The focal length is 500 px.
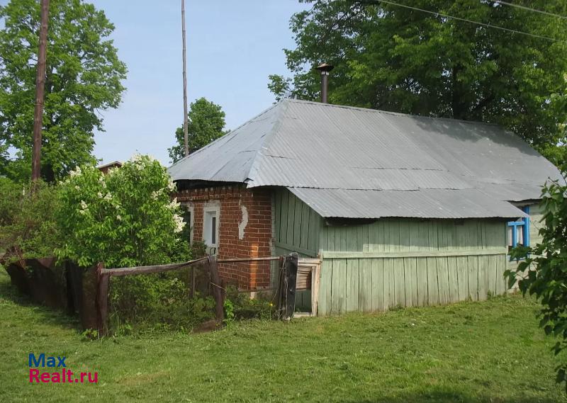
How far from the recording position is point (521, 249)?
3684mm

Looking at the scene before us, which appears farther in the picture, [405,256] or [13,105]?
[13,105]

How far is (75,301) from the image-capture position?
928 centimetres

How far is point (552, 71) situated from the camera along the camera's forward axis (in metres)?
18.1

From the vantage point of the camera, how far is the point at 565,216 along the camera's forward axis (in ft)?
11.8

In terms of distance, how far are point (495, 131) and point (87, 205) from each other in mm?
14210

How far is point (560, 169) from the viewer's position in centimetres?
399

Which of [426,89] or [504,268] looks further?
[426,89]

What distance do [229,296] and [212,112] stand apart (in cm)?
3134

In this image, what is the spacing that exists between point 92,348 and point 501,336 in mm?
5947

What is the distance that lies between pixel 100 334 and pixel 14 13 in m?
26.3

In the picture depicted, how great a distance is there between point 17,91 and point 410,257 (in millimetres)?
25755

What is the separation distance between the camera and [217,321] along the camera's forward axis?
7.95 meters

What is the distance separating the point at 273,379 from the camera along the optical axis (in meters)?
5.56

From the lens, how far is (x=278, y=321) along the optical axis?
849cm

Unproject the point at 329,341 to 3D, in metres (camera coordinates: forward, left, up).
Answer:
(7.28, -0.66, -2.02)

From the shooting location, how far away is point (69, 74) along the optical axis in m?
28.5

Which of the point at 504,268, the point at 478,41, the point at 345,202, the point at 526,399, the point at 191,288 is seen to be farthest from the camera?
the point at 478,41

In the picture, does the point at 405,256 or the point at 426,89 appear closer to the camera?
the point at 405,256

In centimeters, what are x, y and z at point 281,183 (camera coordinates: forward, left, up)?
(976, 5, 34)

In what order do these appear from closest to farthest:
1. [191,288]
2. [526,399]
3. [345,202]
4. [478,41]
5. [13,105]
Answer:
1. [526,399]
2. [191,288]
3. [345,202]
4. [478,41]
5. [13,105]

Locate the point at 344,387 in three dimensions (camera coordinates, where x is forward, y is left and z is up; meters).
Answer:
(5.31, -0.65, -1.96)

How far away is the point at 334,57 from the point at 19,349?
20937 mm
